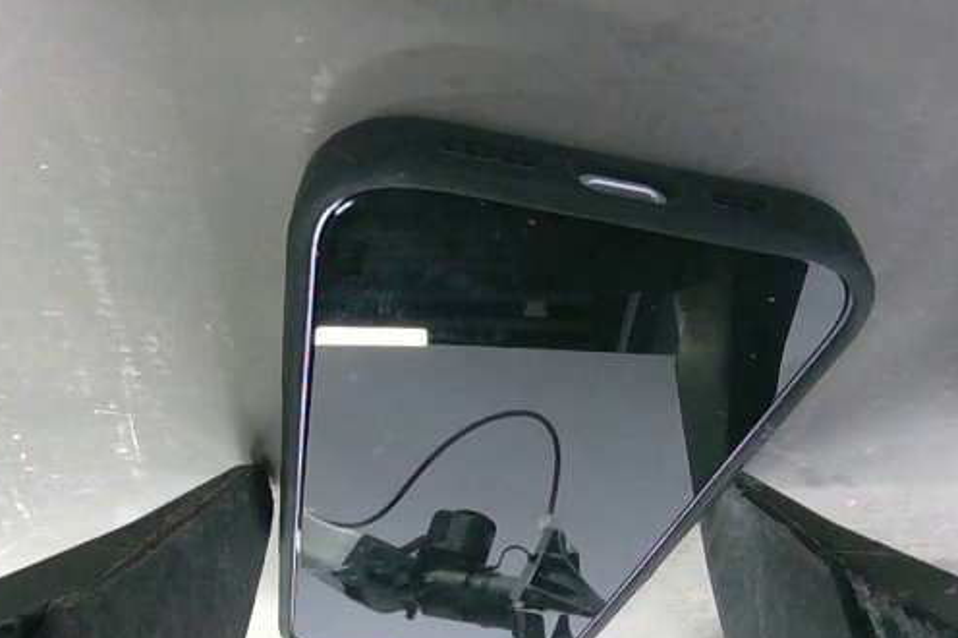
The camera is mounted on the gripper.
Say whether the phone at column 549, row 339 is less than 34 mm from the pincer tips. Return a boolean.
false
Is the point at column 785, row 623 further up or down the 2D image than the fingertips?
down
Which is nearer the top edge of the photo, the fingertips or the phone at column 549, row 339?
the phone at column 549, row 339
